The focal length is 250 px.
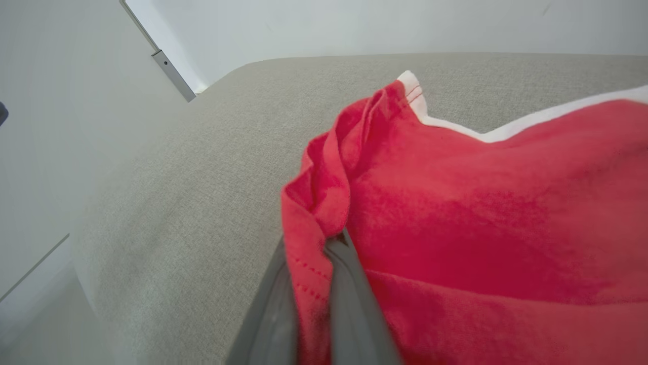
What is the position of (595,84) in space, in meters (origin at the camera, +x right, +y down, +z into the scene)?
(0.211, -0.091, 0.180)

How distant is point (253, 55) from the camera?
74.9cm

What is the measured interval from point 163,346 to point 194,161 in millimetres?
220

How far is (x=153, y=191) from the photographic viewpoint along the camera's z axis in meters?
0.323

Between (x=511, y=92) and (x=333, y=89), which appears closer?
(x=511, y=92)

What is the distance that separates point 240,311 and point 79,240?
1.084ft

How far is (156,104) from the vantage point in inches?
32.29

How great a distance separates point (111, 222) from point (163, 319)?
0.203 m

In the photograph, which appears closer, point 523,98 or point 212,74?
point 523,98

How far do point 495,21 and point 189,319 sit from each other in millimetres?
559

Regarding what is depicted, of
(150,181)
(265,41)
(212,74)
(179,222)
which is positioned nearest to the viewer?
(179,222)

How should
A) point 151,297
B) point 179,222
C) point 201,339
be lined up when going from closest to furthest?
1. point 201,339
2. point 151,297
3. point 179,222

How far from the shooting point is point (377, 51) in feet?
1.707

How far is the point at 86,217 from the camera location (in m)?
0.364

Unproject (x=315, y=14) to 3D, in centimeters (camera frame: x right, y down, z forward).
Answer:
(-1.9, -41.6, 54.1)

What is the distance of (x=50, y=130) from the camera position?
0.606 metres

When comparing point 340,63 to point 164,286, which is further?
point 340,63

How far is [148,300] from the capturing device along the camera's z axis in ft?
0.710

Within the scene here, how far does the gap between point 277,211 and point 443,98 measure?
18.2cm

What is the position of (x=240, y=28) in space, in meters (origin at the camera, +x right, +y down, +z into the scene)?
(-0.240, -0.499, 0.699)

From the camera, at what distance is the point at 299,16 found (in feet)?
1.861

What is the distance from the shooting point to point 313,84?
34.1cm

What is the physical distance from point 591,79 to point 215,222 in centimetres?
34.1
